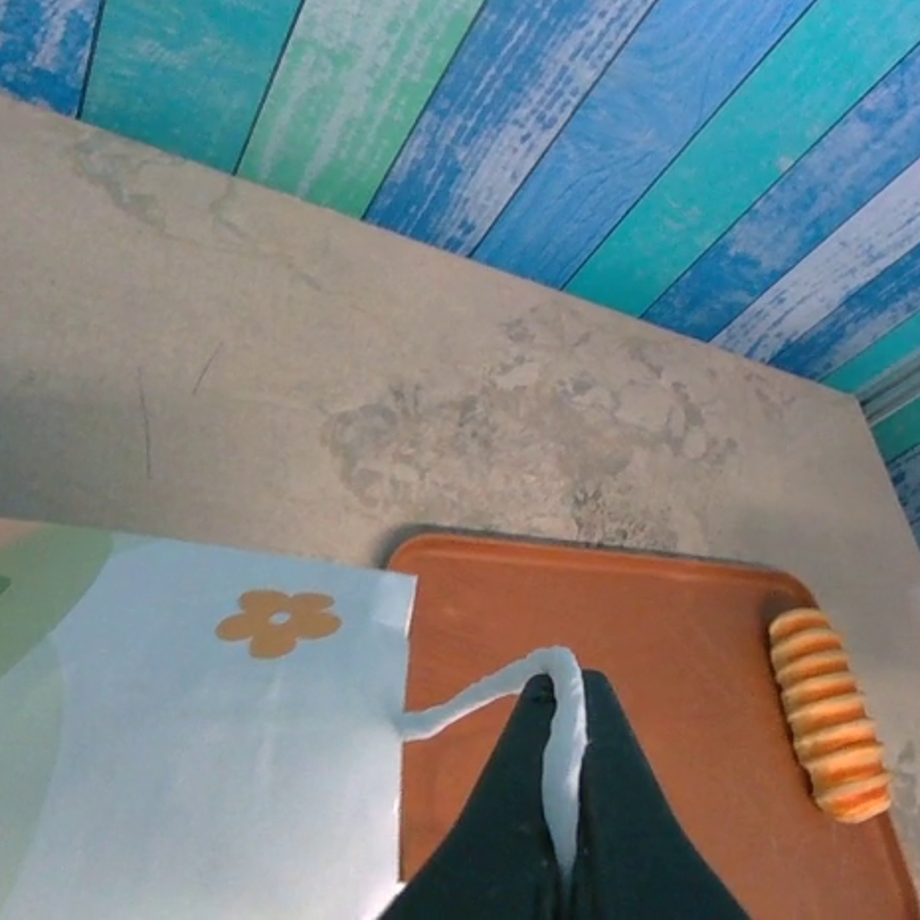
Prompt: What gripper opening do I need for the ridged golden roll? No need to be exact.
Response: ~2 inches

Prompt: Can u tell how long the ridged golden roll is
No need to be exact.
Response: ~6 inches

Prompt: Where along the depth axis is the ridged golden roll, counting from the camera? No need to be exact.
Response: ~21 inches

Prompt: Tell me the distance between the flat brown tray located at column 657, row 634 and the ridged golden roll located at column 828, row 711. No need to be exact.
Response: ~5 inches

